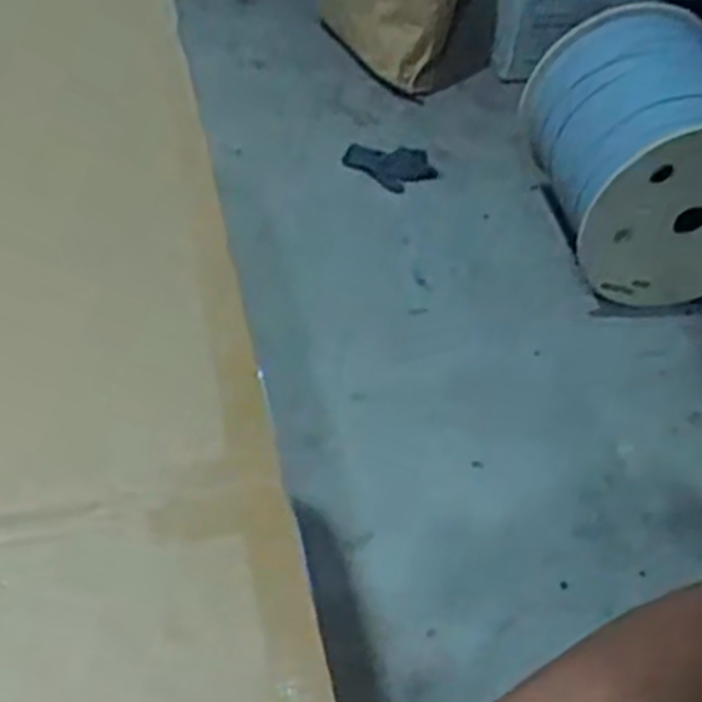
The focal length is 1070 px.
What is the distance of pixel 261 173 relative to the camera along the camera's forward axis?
176.8 cm

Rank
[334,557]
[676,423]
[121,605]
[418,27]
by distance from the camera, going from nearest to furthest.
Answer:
[121,605] < [334,557] < [676,423] < [418,27]

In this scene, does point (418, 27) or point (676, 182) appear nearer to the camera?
point (676, 182)

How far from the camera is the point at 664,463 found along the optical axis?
1.484m

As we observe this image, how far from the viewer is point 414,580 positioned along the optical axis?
134.3cm

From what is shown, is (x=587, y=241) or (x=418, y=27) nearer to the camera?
(x=587, y=241)

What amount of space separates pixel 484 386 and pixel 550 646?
430 millimetres

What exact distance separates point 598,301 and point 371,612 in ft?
2.162

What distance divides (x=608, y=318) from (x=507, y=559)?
47.0 cm

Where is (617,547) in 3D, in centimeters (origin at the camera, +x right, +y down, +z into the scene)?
(35.0, 25.8, 139.1)

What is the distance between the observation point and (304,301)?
1.584m

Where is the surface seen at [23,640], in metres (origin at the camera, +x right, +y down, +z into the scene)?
(-0.151, 0.133, 0.485)

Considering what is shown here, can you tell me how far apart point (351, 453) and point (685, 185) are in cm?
62.1

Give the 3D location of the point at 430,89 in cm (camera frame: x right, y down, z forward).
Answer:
(15.6, -51.1, 211.5)

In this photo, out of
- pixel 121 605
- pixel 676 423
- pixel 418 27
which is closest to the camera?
pixel 121 605

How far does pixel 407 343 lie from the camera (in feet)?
5.290

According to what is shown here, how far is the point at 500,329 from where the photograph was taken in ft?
5.392

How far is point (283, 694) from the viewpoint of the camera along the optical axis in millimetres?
467

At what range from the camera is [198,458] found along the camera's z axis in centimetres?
54.5

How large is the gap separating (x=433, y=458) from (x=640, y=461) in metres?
0.289

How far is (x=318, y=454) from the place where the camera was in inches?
58.21

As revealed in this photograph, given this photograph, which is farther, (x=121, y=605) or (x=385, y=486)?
(x=385, y=486)

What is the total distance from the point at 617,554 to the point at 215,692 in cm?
100.2
